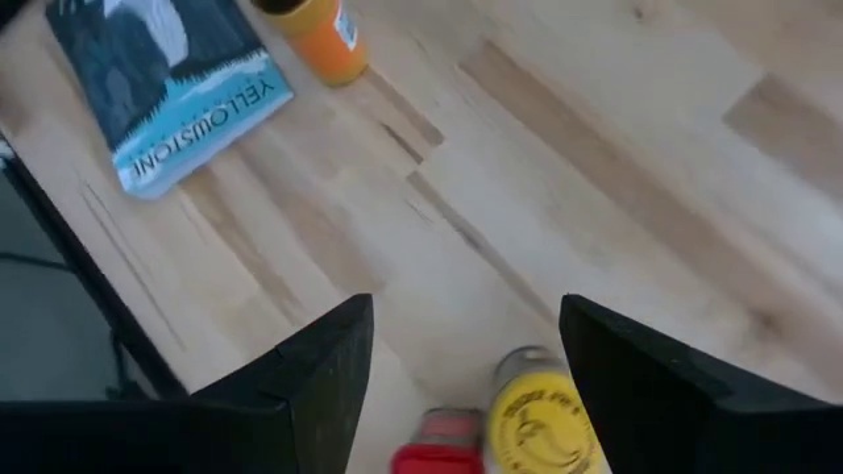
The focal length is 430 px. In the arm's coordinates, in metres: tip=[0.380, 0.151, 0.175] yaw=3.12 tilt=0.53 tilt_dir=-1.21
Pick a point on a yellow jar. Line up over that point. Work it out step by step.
Yellow jar: pixel (543, 420)
Going straight down, the gripper lands at: (505, 301)
Gap right in the image: about 0.019 m
Gap up in the image: about -0.048 m
Image right, in the arm's axes = (cos(yaw), sin(yaw)) = (cos(3.12), sin(3.12)) = (-1.000, 0.022)
Image up, in the arm's axes = (-sin(yaw), cos(yaw)) = (-0.022, -1.000)
Move = gap right * image right + gap up * image up = 0.019 * (-1.000, 0.022) + (-0.048) * (-0.022, -1.000) = (-0.018, 0.048) m
New position = tip + move = (0.380, 0.151) + (-0.018, 0.048) = (0.362, 0.199) m
Length of the move = sqrt((-0.018)^2 + 0.048^2) = 0.051 m
Lined up before moving (within 0.02 m)? 0.051 >= 0.02, so no
